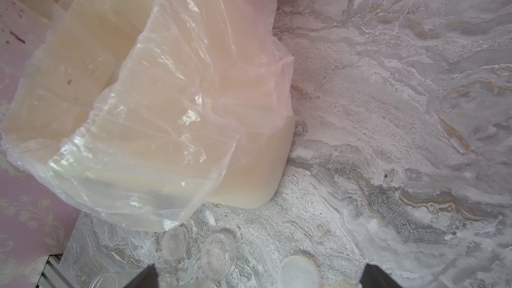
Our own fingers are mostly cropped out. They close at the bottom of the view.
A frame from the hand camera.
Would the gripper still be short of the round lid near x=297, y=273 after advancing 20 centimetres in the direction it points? No.
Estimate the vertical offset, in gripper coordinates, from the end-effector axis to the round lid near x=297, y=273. Down: 17.7 centimetres.
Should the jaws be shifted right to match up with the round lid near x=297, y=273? Yes.
